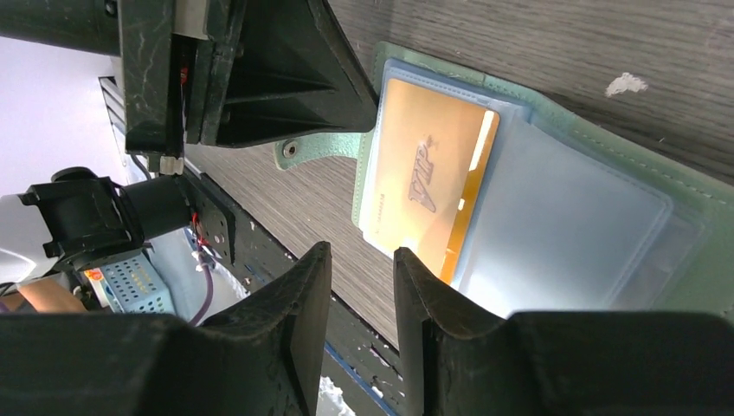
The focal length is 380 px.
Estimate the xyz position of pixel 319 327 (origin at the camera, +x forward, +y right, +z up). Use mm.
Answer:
(114, -15, -36)

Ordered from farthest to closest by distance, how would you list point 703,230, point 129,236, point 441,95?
point 129,236, point 441,95, point 703,230

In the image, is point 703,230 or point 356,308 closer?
point 703,230

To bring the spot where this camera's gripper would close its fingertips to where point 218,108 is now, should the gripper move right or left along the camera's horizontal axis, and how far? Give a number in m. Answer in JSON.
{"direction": "left", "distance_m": 0.046}

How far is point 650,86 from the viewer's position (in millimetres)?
108

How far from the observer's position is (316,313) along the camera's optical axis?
4.23 inches

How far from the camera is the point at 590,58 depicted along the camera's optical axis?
117 mm

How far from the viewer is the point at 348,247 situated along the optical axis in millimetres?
248

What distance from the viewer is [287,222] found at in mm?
297

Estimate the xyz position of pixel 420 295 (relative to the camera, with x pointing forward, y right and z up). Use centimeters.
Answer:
(9.1, 1.2, -2.1)

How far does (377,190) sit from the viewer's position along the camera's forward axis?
0.627ft

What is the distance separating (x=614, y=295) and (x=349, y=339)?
0.20 m

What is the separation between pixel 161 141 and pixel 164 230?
335mm

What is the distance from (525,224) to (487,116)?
0.04 metres

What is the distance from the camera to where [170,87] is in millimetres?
107

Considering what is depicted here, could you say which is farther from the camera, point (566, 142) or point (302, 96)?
point (302, 96)

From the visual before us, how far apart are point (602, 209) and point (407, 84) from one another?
0.09 metres

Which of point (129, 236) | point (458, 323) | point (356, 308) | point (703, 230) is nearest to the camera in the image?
point (458, 323)

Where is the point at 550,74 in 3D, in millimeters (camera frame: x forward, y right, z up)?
(126, 61, 46)

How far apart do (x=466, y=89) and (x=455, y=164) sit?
1.15 inches

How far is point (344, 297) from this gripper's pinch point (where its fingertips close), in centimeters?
13.4

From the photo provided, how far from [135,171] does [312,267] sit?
61.8 centimetres

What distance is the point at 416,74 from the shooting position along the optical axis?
15.4cm

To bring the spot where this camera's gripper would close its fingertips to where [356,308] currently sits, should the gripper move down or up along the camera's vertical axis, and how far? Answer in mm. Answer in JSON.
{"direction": "down", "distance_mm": 53}

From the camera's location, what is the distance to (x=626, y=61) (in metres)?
0.11

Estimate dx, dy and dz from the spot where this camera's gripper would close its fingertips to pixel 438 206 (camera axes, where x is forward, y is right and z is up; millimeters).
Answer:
(17, 34, 18)

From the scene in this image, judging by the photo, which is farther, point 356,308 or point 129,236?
point 129,236
